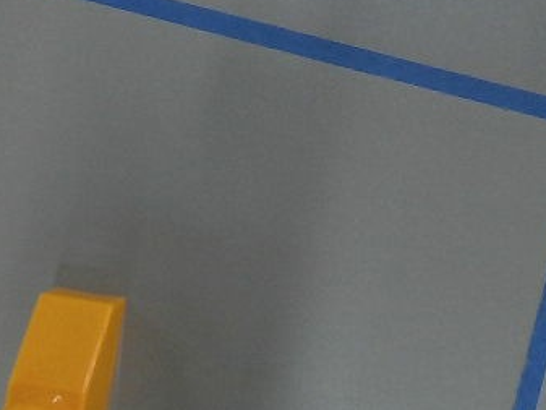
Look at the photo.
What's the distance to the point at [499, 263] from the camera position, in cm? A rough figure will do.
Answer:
32 cm.
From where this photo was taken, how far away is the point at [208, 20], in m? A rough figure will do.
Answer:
The point at [208, 20] sits about 0.33 m away.
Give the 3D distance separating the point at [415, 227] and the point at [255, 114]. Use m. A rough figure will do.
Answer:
It's about 0.09 m.
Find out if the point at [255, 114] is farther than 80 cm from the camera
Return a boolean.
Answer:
false
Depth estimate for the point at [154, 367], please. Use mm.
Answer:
335 mm or so.
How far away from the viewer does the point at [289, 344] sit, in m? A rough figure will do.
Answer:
Approximately 0.33 m.
